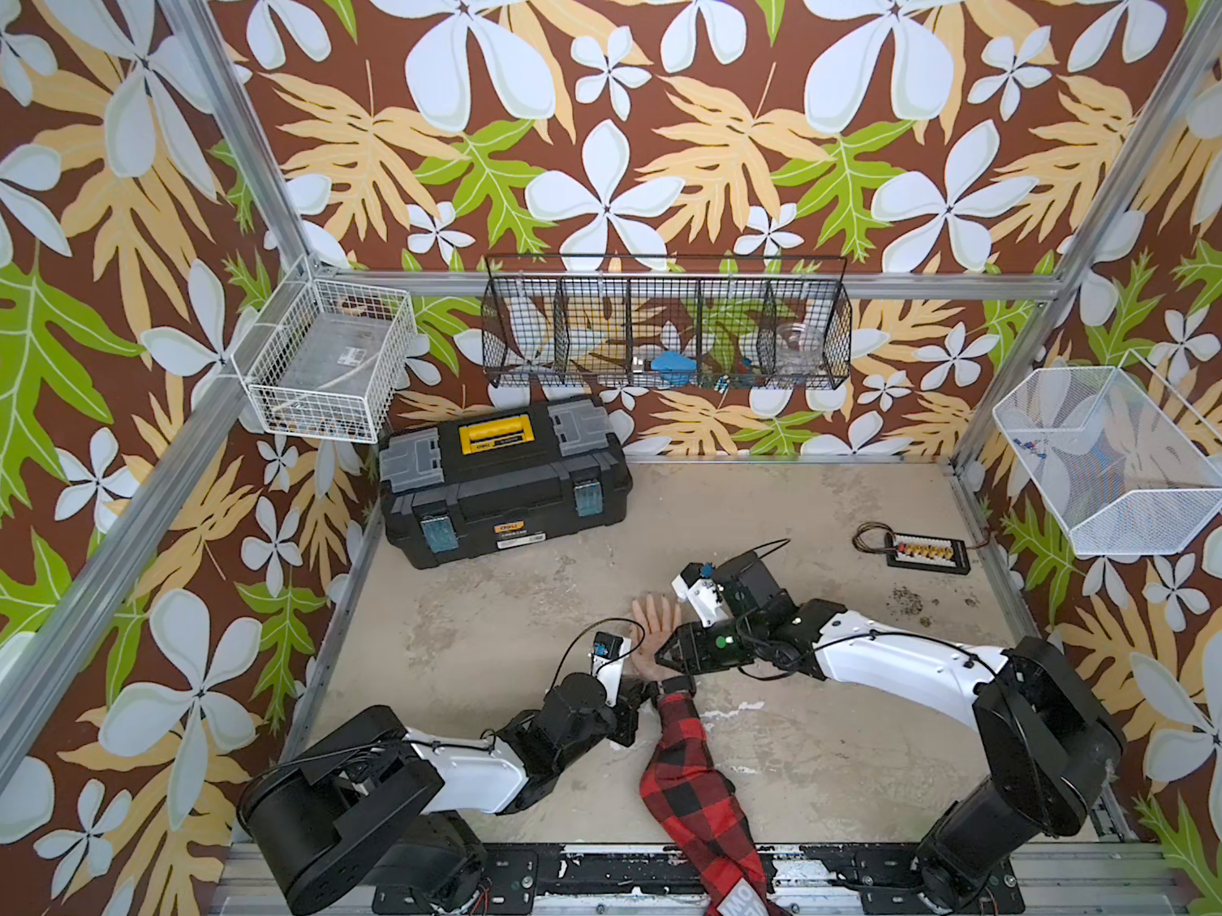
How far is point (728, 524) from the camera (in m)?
1.12
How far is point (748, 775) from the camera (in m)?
0.85
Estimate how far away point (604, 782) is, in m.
0.84
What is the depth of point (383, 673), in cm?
93.1
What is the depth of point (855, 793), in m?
0.83
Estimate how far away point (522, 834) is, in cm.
79.7
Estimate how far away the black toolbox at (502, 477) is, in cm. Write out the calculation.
Edges: (489, 410), (516, 544)
Actual size ~ 24.4 cm
Size in pixels = sqrt((516 - 489)**2 + (544 - 410)**2) = 137 px
Focal length ~ 590 px
Depth = focal length * actual size / size in pixels = 590 * 24.4 / 137 = 105.1 cm
